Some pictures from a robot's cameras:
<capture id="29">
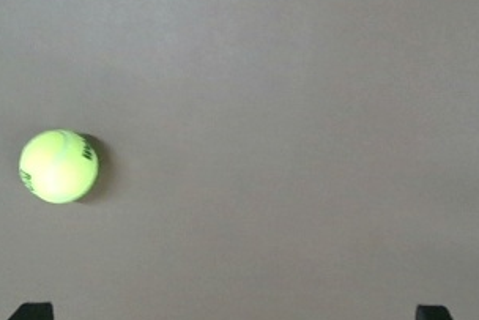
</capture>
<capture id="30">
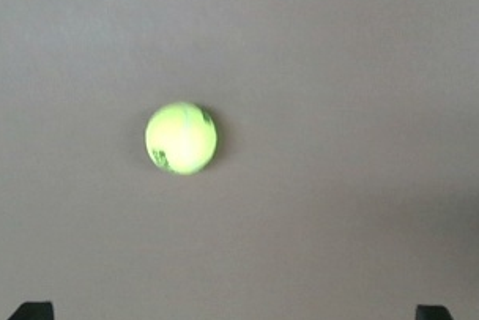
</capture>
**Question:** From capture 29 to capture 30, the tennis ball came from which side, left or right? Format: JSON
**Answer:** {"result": "left"}

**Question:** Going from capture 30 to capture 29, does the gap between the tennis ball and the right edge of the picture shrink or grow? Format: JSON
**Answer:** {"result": "grow"}

